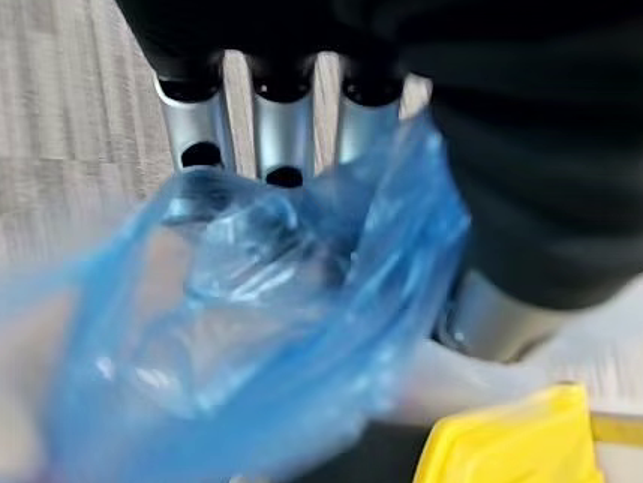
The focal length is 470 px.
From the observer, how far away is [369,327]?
10.5cm

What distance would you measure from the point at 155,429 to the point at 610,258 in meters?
0.102

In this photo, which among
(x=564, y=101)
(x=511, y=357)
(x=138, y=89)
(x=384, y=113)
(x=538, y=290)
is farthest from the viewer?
(x=138, y=89)

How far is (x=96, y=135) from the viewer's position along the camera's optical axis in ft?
2.134

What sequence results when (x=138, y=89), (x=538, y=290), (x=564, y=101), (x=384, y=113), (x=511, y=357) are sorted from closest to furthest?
(x=564, y=101), (x=538, y=290), (x=511, y=357), (x=384, y=113), (x=138, y=89)

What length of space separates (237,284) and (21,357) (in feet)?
0.178

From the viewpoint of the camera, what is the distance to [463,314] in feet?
0.314

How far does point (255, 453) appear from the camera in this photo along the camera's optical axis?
109 millimetres

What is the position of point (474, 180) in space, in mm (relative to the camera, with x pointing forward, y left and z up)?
(68, -23, 9)

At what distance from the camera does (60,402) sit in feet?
0.376

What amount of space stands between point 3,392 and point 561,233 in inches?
5.01

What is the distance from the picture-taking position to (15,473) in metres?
0.115

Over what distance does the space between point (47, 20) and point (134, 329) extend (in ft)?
2.217

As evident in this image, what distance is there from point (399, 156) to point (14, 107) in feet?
2.083

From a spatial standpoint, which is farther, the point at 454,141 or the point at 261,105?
the point at 261,105

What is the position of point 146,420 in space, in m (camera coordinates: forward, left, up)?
(0.111, 0.040, -0.042)

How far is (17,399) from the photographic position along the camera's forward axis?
0.117 meters

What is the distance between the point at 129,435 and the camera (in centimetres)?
11.2

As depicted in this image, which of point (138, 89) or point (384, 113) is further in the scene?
point (138, 89)

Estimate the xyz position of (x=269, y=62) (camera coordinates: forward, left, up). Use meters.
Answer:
(0.112, 0.012, 0.041)

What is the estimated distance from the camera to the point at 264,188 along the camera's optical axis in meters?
0.124

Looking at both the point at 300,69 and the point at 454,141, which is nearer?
the point at 454,141

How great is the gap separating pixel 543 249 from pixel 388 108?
7.3 cm
